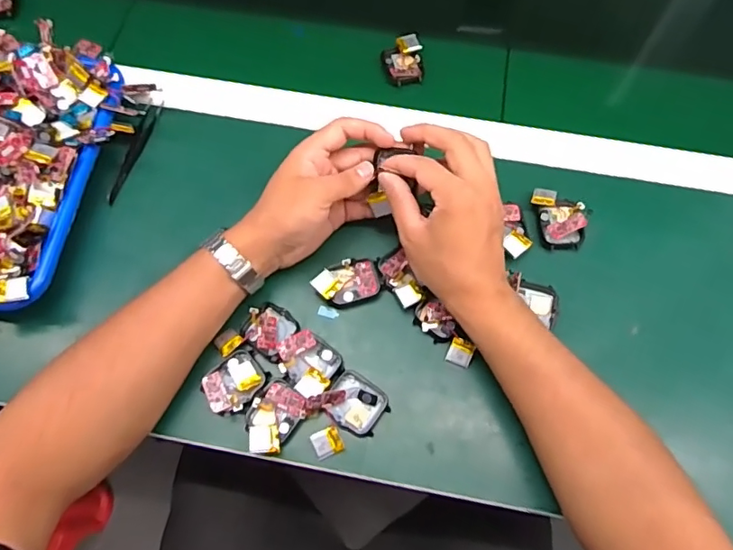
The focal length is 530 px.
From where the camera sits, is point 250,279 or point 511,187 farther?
point 511,187

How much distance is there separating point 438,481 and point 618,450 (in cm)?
12.7

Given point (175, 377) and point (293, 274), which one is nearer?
point (175, 377)

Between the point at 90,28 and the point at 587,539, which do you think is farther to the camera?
the point at 90,28

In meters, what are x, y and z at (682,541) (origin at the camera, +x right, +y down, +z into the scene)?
(0.181, 0.152, 0.303)

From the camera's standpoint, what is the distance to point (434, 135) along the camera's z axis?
39.7cm

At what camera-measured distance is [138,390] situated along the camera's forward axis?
36.6 centimetres

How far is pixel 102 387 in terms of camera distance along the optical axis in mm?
355

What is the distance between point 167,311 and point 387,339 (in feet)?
0.557

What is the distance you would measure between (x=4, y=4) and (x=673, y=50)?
0.903 meters

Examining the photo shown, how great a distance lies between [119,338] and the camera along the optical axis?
0.368 meters

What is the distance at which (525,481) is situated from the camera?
1.253 ft

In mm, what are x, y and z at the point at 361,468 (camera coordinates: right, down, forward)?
(-3, 144, 395)

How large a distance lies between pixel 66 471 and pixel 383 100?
0.418 metres

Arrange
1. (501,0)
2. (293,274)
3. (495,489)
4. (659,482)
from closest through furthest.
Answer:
(659,482) < (495,489) < (293,274) < (501,0)

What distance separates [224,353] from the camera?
41.5 centimetres

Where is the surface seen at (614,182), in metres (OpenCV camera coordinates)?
(0.227, -0.085, 0.485)

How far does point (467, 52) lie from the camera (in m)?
0.529

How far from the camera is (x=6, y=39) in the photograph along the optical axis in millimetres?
482

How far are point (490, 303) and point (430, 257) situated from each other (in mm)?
53

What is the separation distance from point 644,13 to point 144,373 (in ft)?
3.718

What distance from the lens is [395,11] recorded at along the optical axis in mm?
1167

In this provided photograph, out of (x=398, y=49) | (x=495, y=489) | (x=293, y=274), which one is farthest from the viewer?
(x=398, y=49)
